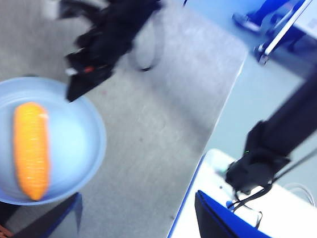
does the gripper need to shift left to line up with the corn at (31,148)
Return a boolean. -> true
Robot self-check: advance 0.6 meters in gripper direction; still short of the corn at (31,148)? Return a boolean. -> false
